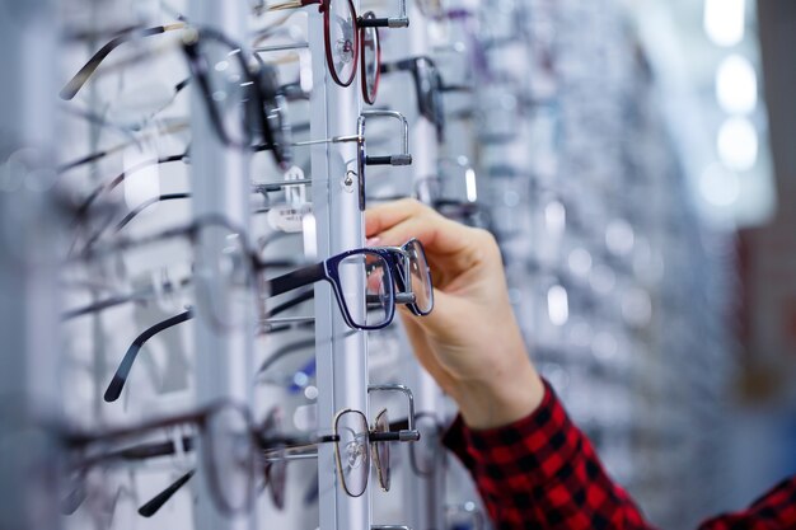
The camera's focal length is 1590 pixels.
> Estimate how far the eyeglass lens at pixel (230, 458) lies from the eyeglasses at pixel (350, 292) in the physical scene.
A) 14.3 centimetres
B) 28.0 centimetres
C) 54.9 centimetres
A
> Depth of the eyeglasses at pixel (350, 292) from the viewer?
A) 48.7 centimetres
B) 72.7 centimetres
B
> Say which is more distant from the camera: the spot at pixel (472, 214) or the spot at pixel (211, 47).
A) the spot at pixel (472, 214)
B) the spot at pixel (211, 47)
A
> What is the depth value of the eyeglass lens at pixel (230, 458)?
A) 127.7 centimetres
B) 269.7 centimetres
C) 60.5 centimetres
D) 569.3 centimetres
C
> How far off is the spot at pixel (463, 394) from whoever took this picture?
A) 92.9 centimetres
B) 154.2 centimetres
A
> depth of the spot at pixel (214, 187)
A) 94.4 centimetres
B) 60.3 centimetres
B
